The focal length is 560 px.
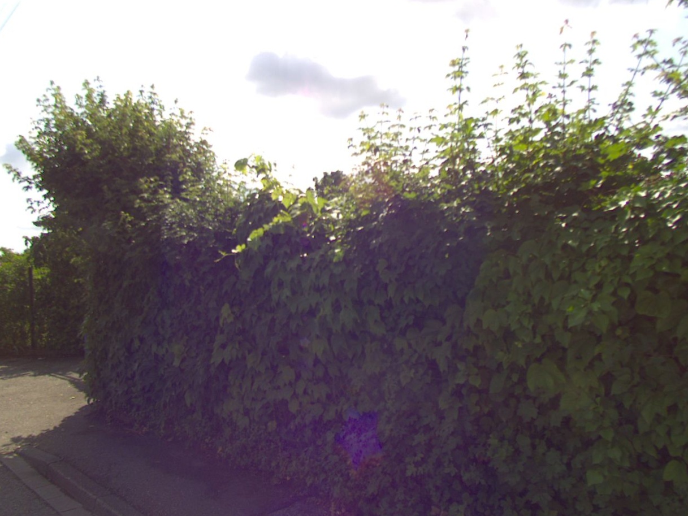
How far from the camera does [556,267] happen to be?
246 cm

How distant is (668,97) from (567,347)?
3.40 ft

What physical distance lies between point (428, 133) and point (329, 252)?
92 centimetres

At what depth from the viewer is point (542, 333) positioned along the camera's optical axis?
251cm

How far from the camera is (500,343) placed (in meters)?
2.71

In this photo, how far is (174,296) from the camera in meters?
4.89

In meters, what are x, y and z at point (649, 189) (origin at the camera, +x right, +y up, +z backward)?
(1.24, 0.27, -2.42)

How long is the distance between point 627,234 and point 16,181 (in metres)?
5.96

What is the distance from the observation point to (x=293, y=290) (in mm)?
3708

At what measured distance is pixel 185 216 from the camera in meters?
4.62

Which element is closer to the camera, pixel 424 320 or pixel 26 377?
pixel 424 320

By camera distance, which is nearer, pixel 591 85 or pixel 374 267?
pixel 591 85

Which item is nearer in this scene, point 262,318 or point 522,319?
point 522,319

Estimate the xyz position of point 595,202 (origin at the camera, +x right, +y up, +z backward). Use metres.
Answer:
(1.13, 0.24, -2.68)

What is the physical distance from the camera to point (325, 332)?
3.47m

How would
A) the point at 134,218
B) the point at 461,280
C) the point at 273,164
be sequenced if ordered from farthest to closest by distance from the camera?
the point at 134,218 > the point at 273,164 > the point at 461,280

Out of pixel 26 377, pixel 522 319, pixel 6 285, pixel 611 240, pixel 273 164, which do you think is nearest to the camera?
pixel 611 240

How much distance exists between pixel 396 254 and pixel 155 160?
3.21 meters

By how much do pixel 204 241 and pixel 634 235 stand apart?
307cm

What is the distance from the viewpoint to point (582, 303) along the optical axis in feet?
7.67

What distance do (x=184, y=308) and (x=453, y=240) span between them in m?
2.91

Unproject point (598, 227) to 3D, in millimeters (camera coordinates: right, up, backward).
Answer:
(1034, 118, -2406)

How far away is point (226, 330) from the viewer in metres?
4.29
